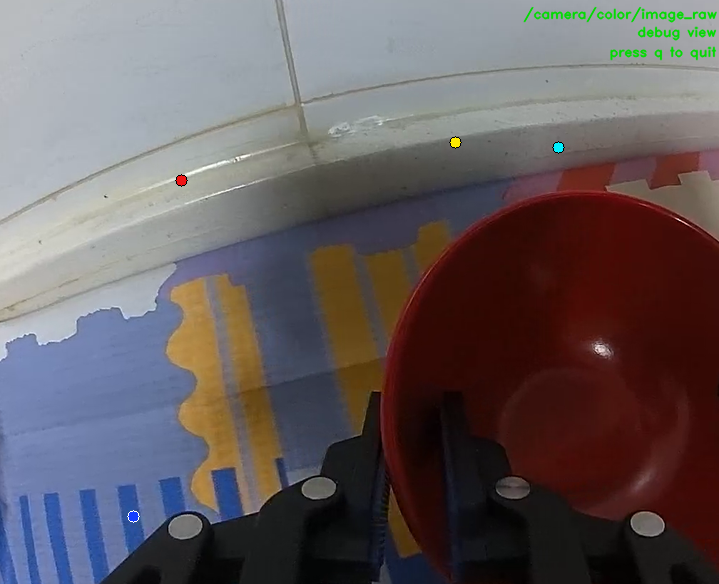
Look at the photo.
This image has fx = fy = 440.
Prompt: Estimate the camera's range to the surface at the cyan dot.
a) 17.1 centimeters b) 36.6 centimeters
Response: a

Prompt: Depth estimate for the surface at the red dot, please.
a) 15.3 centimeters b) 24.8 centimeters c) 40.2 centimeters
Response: a

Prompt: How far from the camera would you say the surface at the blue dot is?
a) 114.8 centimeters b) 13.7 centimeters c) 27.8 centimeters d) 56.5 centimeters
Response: b

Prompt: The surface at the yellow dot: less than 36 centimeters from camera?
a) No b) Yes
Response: b

